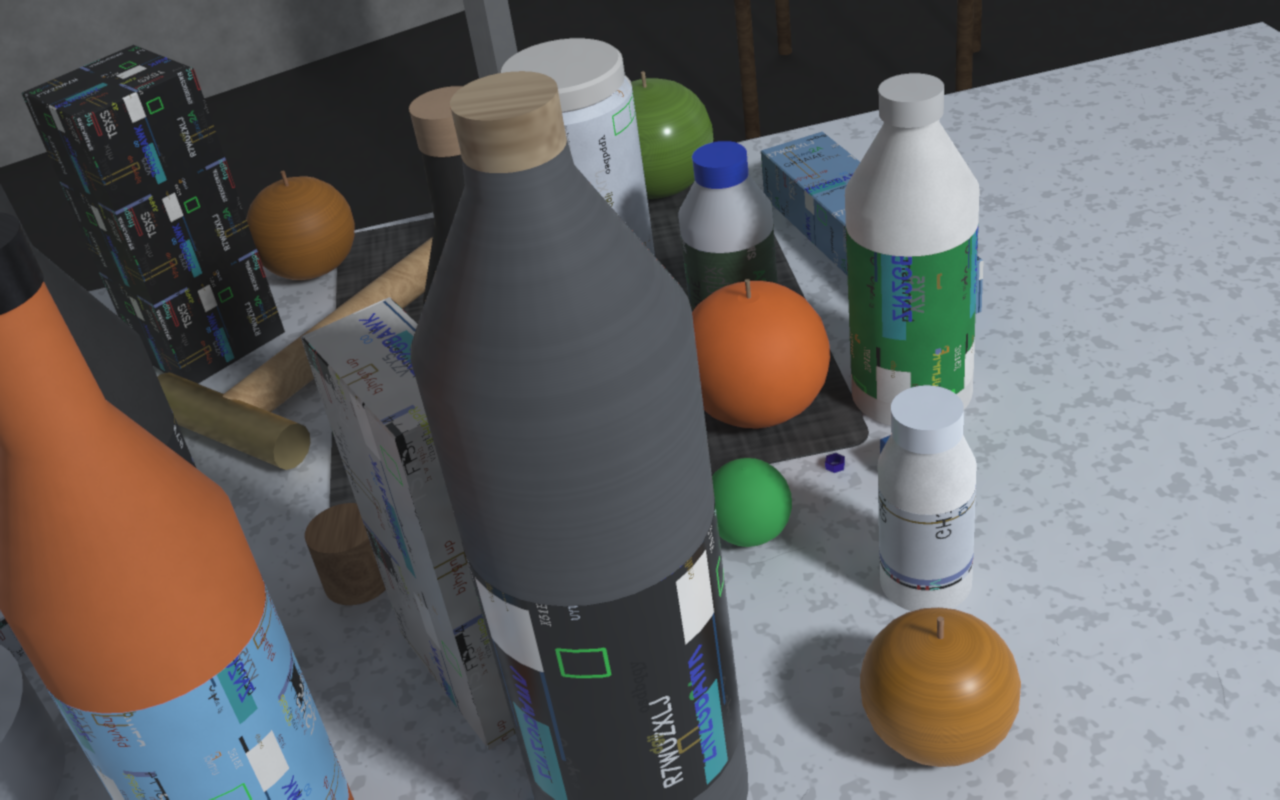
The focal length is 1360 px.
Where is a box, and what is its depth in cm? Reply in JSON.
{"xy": [158, 208], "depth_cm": 77.4}
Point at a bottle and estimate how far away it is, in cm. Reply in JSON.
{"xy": [578, 468], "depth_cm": 39.8}
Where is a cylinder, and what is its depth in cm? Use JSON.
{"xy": [344, 555], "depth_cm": 64.7}
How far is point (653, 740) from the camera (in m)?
0.478
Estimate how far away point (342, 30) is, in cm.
309.3
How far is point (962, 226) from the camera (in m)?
0.650
